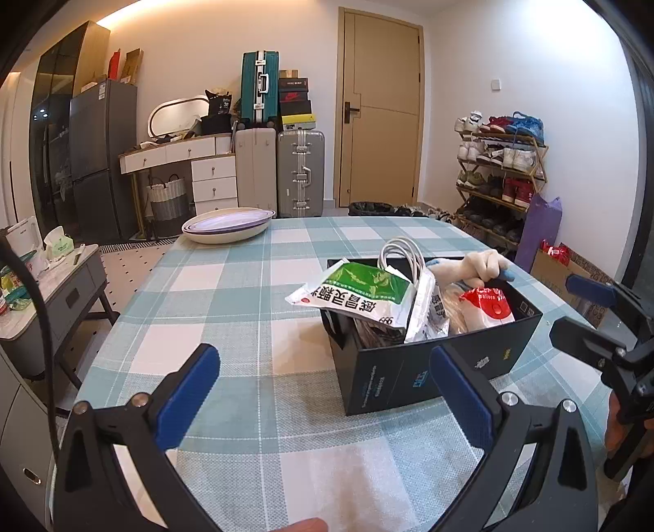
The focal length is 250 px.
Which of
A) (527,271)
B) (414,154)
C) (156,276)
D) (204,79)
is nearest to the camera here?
(156,276)

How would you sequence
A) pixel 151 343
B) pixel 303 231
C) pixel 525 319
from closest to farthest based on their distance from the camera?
pixel 525 319, pixel 151 343, pixel 303 231

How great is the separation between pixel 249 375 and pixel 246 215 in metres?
0.430

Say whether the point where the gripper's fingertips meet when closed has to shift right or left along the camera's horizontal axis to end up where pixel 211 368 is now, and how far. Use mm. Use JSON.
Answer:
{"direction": "left", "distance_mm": 49}

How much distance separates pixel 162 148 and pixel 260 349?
1916 mm

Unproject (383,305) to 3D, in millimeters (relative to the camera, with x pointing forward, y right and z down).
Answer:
(155, 37, 21)

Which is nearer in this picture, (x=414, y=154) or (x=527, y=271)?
(x=527, y=271)

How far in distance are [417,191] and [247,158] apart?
1.819 meters

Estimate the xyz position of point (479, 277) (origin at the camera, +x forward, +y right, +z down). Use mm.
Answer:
(209, 148, 5)

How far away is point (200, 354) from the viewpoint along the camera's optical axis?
0.092m

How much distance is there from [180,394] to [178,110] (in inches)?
96.35

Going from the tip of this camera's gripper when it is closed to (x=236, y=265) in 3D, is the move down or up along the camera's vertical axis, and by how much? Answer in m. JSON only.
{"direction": "up", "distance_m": 0.045}

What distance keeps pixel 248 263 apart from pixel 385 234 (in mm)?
294

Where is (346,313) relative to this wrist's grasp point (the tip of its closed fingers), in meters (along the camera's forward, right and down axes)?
(0.026, 0.013, -0.009)

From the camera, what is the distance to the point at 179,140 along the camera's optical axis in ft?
4.713

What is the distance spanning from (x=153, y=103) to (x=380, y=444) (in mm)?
2668

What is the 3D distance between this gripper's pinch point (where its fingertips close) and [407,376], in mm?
69

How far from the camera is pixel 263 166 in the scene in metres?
1.674

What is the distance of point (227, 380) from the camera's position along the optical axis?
190 mm

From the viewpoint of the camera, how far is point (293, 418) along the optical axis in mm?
163

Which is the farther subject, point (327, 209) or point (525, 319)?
point (327, 209)

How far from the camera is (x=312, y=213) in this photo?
1.905 m

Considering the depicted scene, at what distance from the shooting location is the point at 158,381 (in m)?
0.174

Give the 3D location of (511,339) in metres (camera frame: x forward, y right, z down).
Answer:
(0.160, 0.154, 0.056)

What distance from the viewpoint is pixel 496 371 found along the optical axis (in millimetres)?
180

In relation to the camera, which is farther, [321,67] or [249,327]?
[321,67]

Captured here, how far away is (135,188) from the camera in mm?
1576
